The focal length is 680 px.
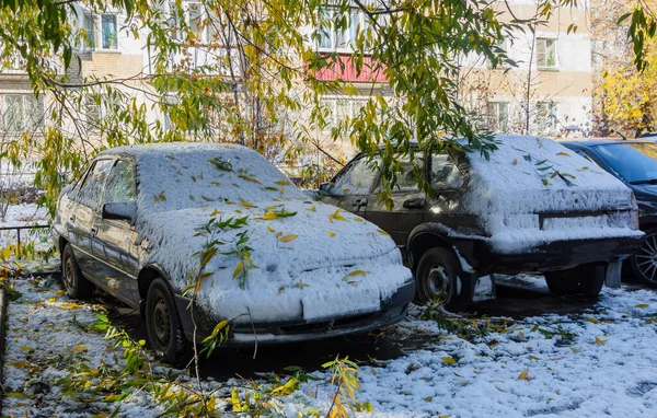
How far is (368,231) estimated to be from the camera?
5.21 metres

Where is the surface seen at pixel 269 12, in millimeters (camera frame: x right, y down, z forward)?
(-656, -2200, 7566)

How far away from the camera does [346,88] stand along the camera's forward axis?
23.9 ft

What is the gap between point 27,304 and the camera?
6965 millimetres

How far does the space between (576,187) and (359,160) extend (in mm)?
2480

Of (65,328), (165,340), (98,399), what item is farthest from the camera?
(65,328)

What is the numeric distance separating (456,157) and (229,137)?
6416mm

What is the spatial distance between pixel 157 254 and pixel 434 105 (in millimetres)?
2415

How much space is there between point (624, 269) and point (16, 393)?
6.62 m

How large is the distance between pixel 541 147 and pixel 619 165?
147 cm

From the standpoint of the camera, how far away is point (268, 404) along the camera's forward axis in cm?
383

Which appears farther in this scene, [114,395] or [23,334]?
[23,334]

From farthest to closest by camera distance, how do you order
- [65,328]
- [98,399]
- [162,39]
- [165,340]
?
[162,39], [65,328], [165,340], [98,399]

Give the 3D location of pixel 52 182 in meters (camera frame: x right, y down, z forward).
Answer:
(-3.29, -0.32, 8.05)

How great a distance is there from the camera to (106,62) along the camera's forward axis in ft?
81.1

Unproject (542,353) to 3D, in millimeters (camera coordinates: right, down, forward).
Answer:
(1615, 1095, 5102)

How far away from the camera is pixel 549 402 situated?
4.07 meters

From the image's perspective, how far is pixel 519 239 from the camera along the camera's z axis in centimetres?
580

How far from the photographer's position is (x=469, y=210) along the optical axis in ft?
19.9

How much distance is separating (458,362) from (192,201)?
8.21ft

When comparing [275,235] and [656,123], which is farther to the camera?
[656,123]

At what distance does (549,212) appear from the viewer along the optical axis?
605 cm

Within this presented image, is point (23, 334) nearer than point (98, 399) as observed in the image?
No
